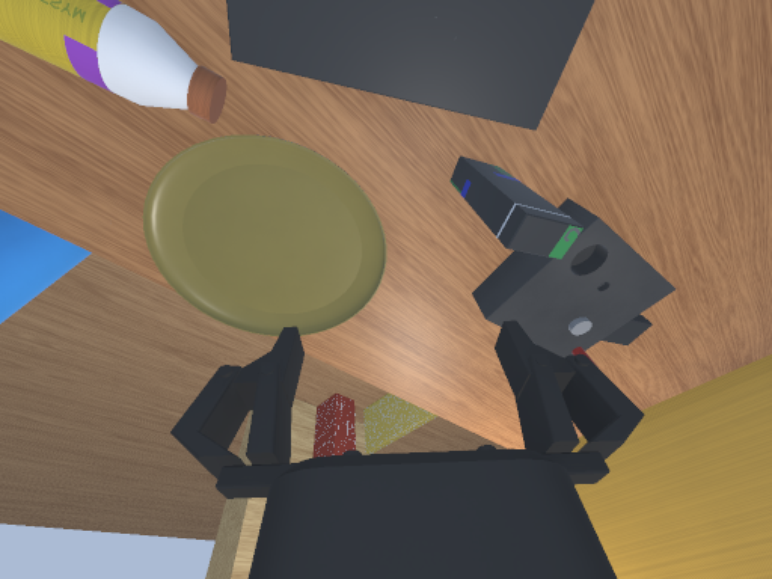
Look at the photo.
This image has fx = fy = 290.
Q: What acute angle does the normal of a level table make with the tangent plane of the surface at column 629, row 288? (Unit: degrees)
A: 90
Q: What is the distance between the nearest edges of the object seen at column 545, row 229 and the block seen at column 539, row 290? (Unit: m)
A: 0.078
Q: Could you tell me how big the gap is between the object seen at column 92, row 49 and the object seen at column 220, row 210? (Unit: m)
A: 0.011
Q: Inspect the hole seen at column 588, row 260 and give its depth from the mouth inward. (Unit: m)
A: 0.018
